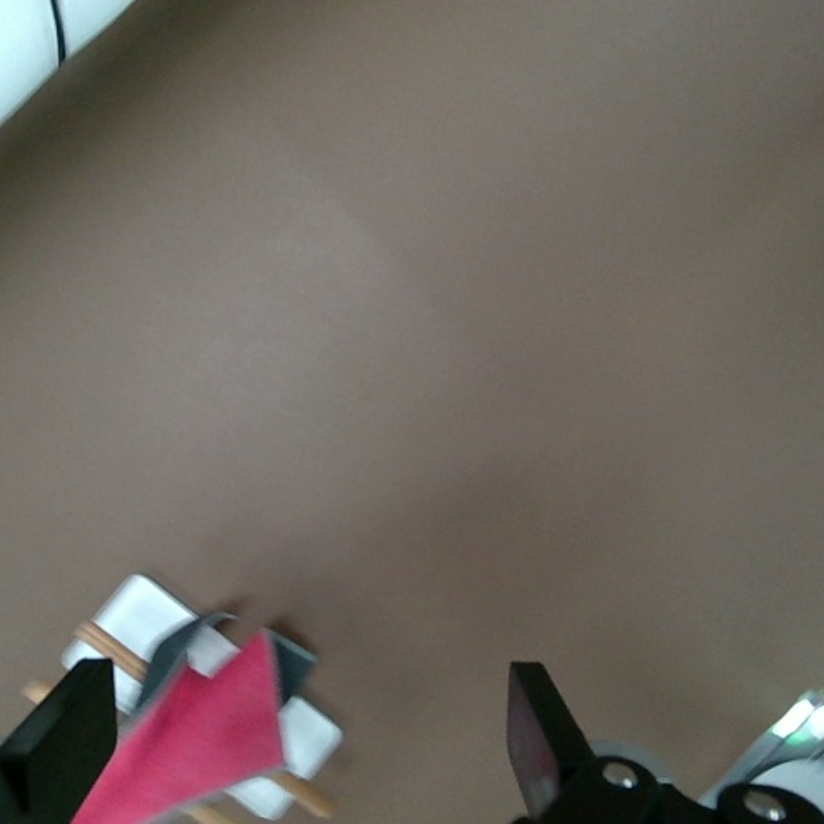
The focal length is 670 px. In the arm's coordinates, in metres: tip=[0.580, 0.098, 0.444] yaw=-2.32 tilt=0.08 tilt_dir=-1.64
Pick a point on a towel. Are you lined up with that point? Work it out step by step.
Towel: at (208, 740)
Spot straight below the gripper: (317, 469)
Offset right in the picture ≈ -0.088 m
Offset up in the picture ≈ -0.192 m
Picture right, in the arm's axes = (cos(yaw), sin(yaw)) = (cos(-2.32), sin(-2.32)) = (-0.681, -0.732)
Picture up, in the arm's axes = (-sin(yaw), cos(yaw)) = (0.732, -0.681)
Move = offset right · picture right + offset up · picture up = -0.088 · (-0.681, -0.732) + (-0.192) · (0.732, -0.681) = (-0.081, 0.195) m
Goal = tip + move = (0.580, 0.098) + (-0.081, 0.195) = (0.499, 0.293) m
Distance to move = √((-0.081)² + 0.195²) = 0.211 m
Lined up (within 0.02 m)? 0.211 ≥ 0.02, so no
